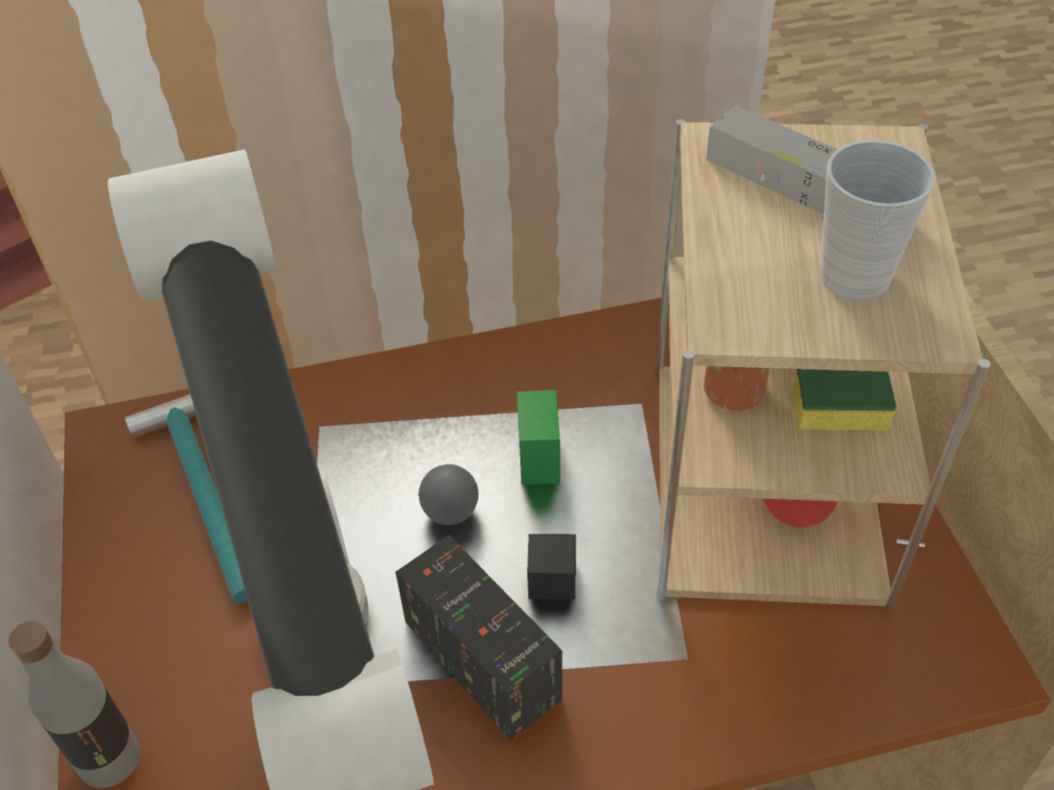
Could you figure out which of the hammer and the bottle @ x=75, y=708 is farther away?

hammer

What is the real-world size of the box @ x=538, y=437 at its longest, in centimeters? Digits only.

10

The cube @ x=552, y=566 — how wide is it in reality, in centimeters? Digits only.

5

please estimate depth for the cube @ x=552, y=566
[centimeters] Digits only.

122

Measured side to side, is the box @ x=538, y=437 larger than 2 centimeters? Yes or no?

yes

